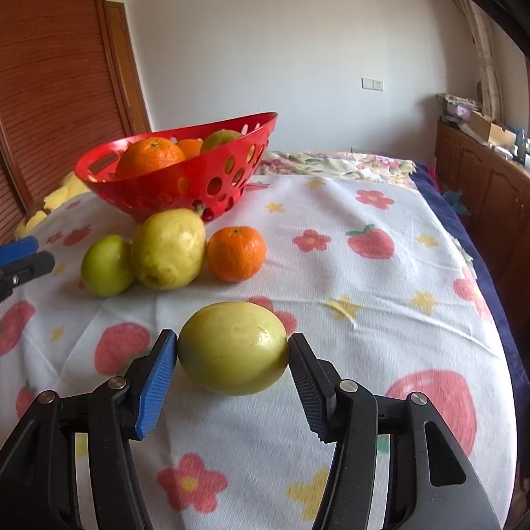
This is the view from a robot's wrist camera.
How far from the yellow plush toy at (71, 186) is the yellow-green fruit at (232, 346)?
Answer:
78.8 centimetres
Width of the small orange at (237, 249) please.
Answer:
4.4 centimetres
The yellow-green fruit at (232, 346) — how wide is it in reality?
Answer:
5.1 centimetres
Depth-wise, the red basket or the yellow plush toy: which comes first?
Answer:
the red basket
